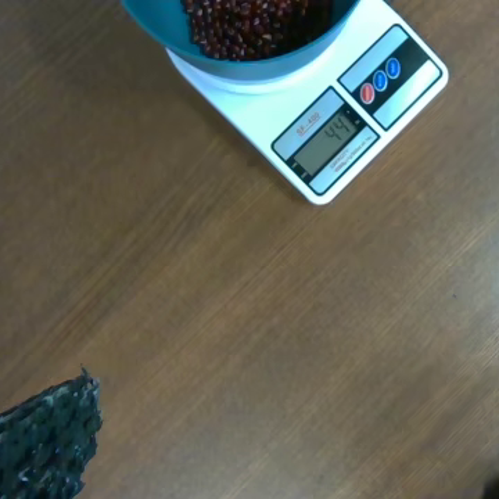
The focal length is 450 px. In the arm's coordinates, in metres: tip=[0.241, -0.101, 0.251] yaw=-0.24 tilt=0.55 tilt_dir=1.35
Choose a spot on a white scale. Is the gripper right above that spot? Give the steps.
White scale: pixel (320, 118)
Where the gripper would land: (316, 324)
Offset right in the picture ≈ 0.002 m
Offset up in the picture ≈ 0.159 m
Picture right, in the arm's axes = (cos(yaw), sin(yaw)) = (cos(-0.24), sin(-0.24)) = (0.971, -0.238)
Picture up, in the arm's axes = (-sin(yaw), cos(yaw)) = (0.238, 0.971)
Move = offset right × picture right + offset up × picture up = 0.002 × (0.971, -0.238) + 0.159 × (0.238, 0.971) = (0.040, 0.154) m
Target = tip + move = (0.241, -0.101) + (0.040, 0.154) = (0.281, 0.053) m
Distance to move = √(0.040² + 0.154²) = 0.159 m
Lined up (within 0.02 m)? 0.159 ≥ 0.02, so no
